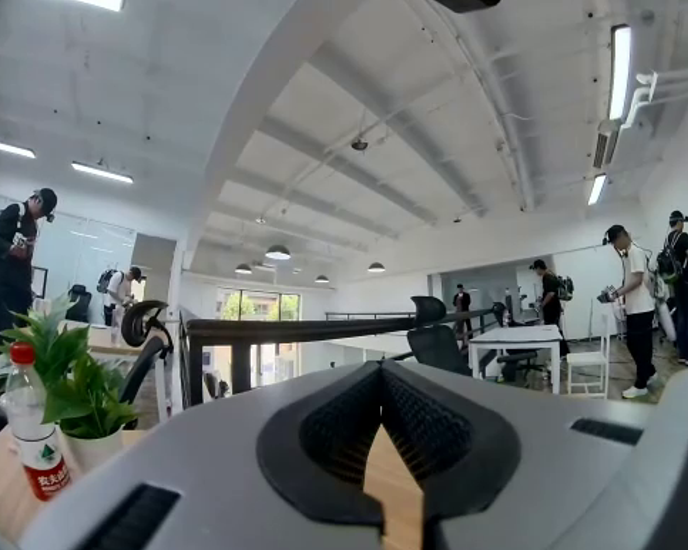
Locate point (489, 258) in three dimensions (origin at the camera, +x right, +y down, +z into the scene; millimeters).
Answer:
(3599, -371, 4584)

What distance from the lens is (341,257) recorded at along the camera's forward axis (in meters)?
7.474

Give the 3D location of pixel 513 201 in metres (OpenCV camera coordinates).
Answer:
(4.171, -1.805, 4.136)

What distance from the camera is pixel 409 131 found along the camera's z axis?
2.720 metres

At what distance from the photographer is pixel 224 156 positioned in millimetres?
1435

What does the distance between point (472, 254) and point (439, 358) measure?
4699 mm

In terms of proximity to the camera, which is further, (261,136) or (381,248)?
(381,248)

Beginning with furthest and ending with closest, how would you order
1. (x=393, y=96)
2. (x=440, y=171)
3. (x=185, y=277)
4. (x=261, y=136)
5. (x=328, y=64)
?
(x=185, y=277) > (x=440, y=171) > (x=261, y=136) > (x=393, y=96) > (x=328, y=64)

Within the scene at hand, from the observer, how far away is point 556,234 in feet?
11.439

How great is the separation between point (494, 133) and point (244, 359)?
365.4cm

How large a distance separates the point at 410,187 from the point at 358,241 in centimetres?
297.6

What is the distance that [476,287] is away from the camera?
4963 millimetres

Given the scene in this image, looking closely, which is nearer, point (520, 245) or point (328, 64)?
point (328, 64)

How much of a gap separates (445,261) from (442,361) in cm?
474.8

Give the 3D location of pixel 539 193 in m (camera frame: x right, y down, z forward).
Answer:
(4.013, -1.681, 3.166)

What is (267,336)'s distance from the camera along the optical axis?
2.456ft

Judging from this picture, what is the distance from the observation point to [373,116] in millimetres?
2548

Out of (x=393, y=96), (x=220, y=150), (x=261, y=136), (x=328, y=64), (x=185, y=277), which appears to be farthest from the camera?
(x=185, y=277)

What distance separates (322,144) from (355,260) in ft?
13.975

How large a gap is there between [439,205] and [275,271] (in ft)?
16.612

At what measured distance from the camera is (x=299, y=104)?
2.449 m

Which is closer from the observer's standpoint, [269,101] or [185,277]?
[269,101]

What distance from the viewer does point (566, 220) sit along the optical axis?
10.832 feet
